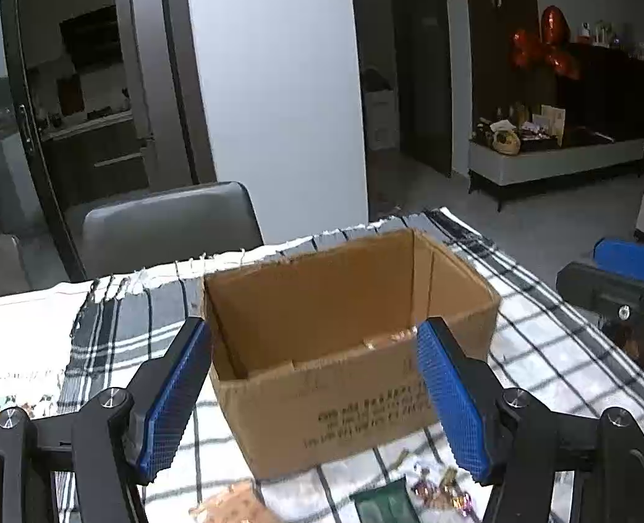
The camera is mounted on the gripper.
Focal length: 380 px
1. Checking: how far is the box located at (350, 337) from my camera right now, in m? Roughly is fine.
I'd estimate 0.45 meters.
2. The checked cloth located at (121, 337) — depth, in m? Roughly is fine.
It's 0.51 meters away.
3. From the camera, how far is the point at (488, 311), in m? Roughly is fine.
Approximately 0.28 meters.
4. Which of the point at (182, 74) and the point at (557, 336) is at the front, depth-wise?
That would be the point at (557, 336).
